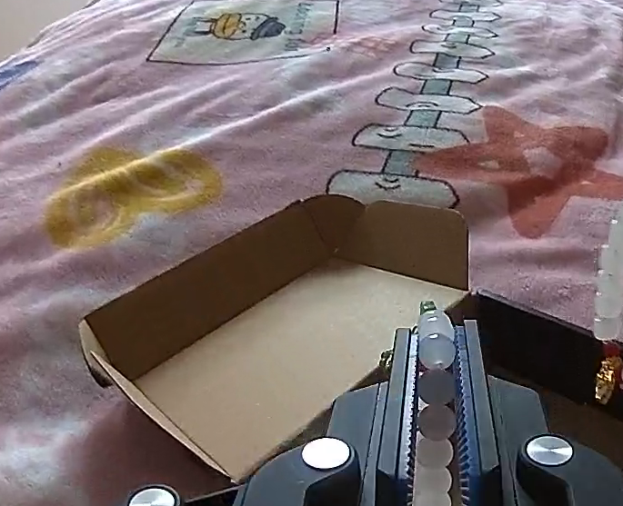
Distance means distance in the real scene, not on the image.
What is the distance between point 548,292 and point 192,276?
0.625 feet

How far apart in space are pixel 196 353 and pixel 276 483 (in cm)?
19.4

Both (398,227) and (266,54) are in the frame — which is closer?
(398,227)

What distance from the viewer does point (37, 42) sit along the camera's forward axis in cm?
59.1

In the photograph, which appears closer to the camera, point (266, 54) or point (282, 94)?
point (282, 94)

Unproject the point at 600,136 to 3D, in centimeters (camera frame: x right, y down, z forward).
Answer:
(23.6, -9.5, 40.9)

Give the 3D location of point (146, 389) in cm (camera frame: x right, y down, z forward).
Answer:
(-7.8, 6.3, 24.9)

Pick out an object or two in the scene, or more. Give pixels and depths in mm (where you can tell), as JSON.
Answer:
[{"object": "open cardboard box", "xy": [289, 316], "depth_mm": 273}, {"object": "white bead bracelet", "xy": [435, 461]}]

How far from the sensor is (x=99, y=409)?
24.6 cm

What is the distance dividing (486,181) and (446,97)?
0.115 metres

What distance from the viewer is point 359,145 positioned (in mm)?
395

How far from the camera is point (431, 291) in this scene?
26.2 centimetres

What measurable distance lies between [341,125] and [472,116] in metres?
0.106

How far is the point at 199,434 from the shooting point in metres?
0.213

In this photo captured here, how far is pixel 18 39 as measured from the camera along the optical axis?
1430 mm

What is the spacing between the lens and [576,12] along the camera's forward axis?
0.640 m

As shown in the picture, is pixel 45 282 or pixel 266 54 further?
pixel 266 54

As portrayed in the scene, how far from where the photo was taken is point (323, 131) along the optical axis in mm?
409
